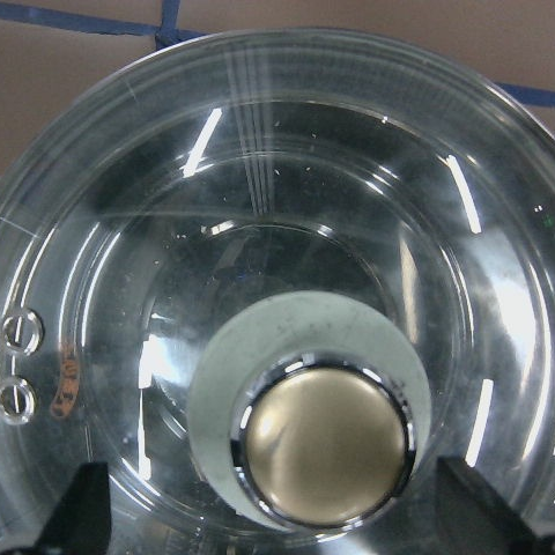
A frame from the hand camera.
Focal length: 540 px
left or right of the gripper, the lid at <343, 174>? Right.
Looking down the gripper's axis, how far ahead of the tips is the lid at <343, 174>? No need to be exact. Approximately 0.10 metres.
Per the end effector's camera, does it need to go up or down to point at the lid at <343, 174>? Up.
